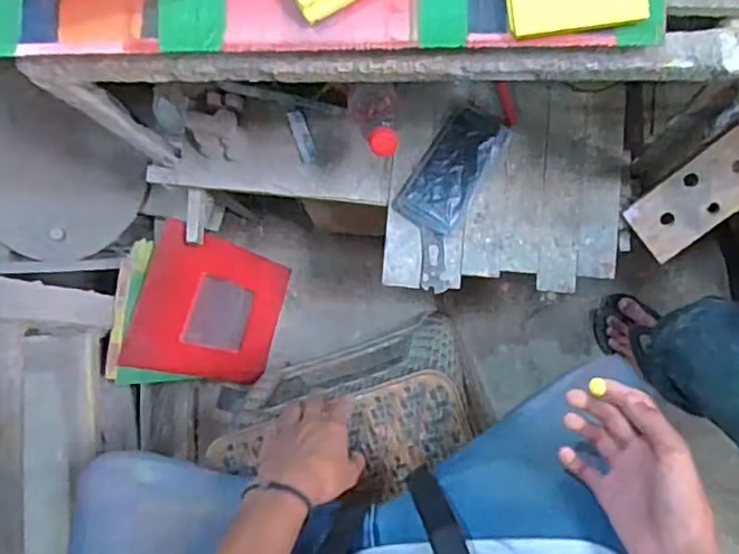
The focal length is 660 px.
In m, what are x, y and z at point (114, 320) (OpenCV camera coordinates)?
(-0.336, 0.058, 0.908)

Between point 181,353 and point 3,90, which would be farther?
point 3,90

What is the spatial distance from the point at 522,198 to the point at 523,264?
3.53 inches

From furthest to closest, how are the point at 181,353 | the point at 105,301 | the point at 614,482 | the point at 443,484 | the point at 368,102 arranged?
the point at 181,353 > the point at 105,301 > the point at 368,102 > the point at 443,484 > the point at 614,482

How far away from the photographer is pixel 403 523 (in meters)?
0.534

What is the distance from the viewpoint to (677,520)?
41.5 centimetres

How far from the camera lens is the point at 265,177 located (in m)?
0.917

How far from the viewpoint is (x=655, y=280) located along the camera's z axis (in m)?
1.106

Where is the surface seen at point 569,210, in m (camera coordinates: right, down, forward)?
(0.269, -0.089, 0.867)

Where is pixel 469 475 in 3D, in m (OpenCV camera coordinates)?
(0.088, 0.173, 0.567)

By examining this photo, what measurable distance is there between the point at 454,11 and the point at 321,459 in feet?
1.294

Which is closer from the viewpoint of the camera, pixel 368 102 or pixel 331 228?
pixel 368 102

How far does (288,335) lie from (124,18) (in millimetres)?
663

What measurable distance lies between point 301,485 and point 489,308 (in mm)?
710

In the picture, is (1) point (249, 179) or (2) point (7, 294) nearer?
(2) point (7, 294)

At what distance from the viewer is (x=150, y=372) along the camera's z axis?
98.2 cm

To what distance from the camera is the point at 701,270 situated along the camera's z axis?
1086 millimetres

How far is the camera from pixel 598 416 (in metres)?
0.505

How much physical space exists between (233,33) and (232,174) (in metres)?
0.331

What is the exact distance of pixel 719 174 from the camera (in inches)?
32.51

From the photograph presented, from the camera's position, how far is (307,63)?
61.3 centimetres

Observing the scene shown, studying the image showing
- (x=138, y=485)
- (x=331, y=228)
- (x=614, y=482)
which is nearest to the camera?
(x=614, y=482)

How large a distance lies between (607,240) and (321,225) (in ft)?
1.629
